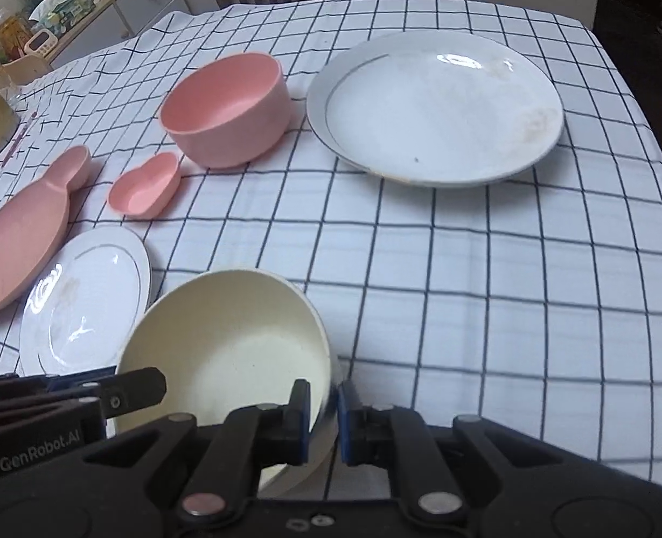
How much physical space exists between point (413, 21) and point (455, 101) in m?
0.17

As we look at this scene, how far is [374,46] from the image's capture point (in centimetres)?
33.8

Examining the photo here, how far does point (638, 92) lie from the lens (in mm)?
1274

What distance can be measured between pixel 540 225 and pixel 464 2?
36.2cm

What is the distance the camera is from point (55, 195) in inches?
14.42

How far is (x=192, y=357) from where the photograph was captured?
0.19 m

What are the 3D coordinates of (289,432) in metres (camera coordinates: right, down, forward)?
(-0.010, 0.041, 0.094)

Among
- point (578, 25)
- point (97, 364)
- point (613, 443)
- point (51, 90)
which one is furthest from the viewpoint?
point (51, 90)

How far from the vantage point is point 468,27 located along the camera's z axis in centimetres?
38.5

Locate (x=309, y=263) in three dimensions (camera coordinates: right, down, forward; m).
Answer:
(-0.014, -0.004, 0.269)

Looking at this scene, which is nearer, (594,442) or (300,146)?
(594,442)

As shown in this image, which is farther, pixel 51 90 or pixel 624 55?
pixel 624 55

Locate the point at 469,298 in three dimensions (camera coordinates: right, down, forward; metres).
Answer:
(0.085, 0.017, 0.235)

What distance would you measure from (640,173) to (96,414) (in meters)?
0.38

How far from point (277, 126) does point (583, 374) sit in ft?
0.94

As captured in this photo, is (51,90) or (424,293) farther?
(51,90)

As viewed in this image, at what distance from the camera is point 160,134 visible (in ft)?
1.27

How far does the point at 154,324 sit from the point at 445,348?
0.519ft

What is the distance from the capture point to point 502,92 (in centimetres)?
30.0

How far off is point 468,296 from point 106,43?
1.07 meters

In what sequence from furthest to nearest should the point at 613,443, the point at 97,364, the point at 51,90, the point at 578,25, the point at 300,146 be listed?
the point at 51,90, the point at 578,25, the point at 300,146, the point at 97,364, the point at 613,443

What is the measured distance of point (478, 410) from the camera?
20.1cm

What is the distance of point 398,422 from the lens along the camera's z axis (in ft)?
0.30
